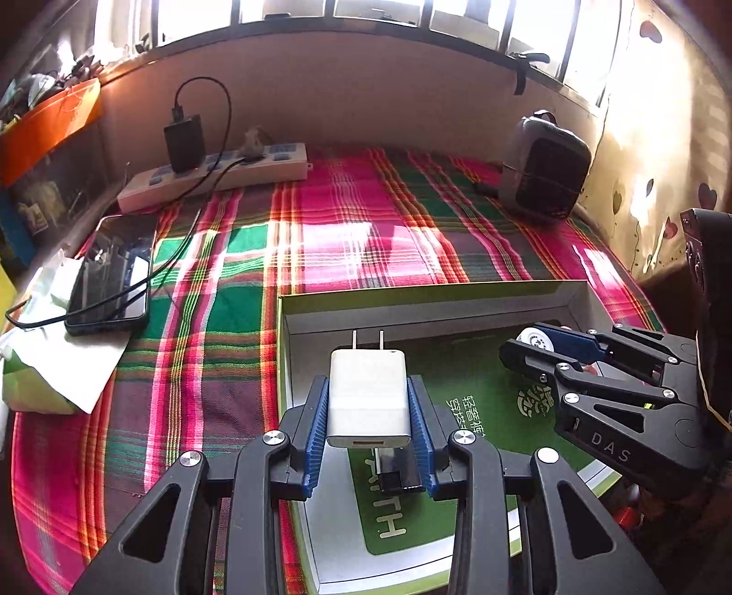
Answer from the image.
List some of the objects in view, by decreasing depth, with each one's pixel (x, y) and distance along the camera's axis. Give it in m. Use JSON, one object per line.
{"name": "white power strip", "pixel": [281, 162], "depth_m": 0.279}
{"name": "black portable speaker", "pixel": [546, 165], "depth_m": 0.250}
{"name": "black power adapter", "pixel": [184, 137], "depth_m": 0.233}
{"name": "black plastic part", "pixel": [397, 472], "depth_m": 0.116}
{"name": "green cardboard box", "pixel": [352, 538], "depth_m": 0.100}

